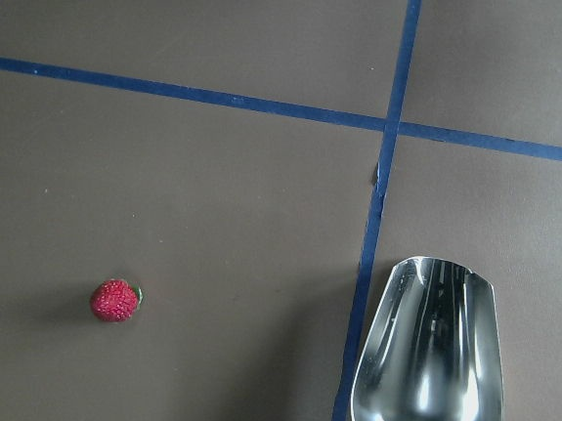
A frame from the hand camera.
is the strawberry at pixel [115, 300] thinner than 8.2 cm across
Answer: Yes
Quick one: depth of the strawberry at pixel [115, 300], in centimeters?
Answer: The strawberry at pixel [115, 300] sits about 32.3 cm away.
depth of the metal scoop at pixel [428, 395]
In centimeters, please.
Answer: Somewhere near 30.7 cm.
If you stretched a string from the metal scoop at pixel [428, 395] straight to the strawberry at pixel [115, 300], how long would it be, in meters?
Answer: Roughly 0.229 m in a straight line.
